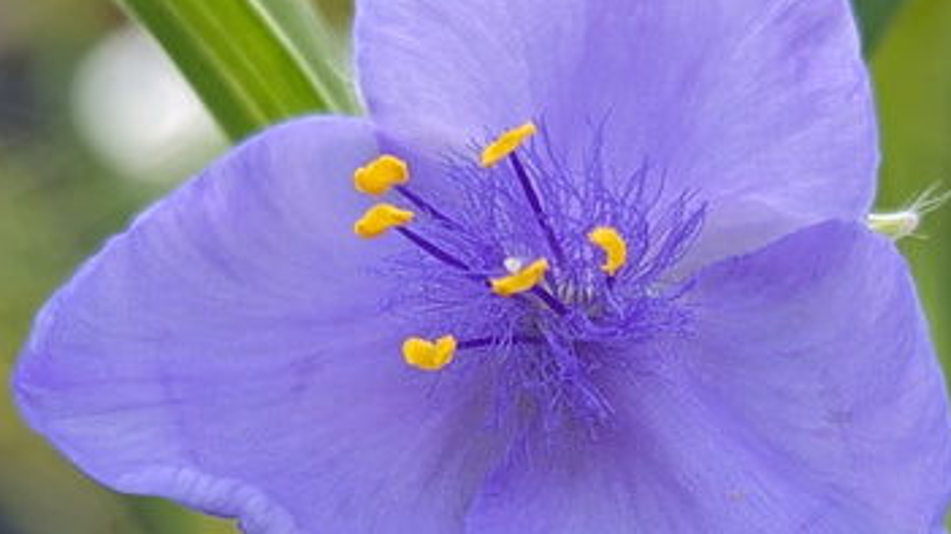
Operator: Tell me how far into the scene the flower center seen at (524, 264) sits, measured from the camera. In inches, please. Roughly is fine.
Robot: around 7 inches
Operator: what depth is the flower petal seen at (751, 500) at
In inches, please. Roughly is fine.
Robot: around 6 inches
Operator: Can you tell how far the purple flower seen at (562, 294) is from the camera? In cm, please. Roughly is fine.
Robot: around 17 centimetres
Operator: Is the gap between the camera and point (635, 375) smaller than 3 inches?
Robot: nope
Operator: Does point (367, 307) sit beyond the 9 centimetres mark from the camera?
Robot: yep
